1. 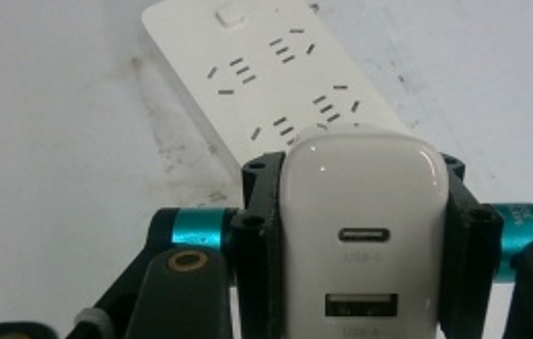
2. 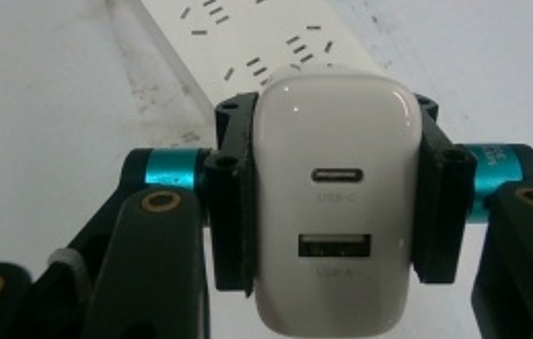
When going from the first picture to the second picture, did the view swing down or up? down
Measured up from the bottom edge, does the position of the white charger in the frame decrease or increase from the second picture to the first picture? decrease
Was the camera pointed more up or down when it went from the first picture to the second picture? down
